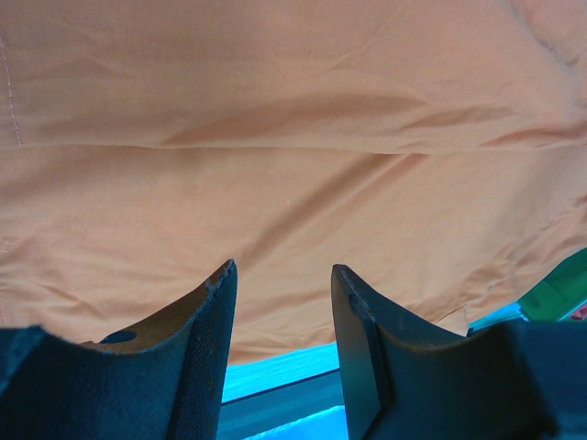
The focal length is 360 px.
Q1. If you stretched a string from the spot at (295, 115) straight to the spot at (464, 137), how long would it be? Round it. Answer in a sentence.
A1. They're about 13 centimetres apart.

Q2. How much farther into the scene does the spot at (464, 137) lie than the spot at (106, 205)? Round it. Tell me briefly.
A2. 7 centimetres behind.

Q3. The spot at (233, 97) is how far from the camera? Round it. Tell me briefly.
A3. Estimated at 15 centimetres.

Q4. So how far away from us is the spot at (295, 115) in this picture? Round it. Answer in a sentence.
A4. I'd estimate 17 centimetres.

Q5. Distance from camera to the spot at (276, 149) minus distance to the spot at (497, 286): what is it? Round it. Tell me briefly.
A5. Just about -26 centimetres.

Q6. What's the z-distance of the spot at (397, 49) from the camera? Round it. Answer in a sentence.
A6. It's roughly 17 centimetres from the lens.

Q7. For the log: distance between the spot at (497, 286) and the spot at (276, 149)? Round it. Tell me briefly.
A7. About 38 centimetres.

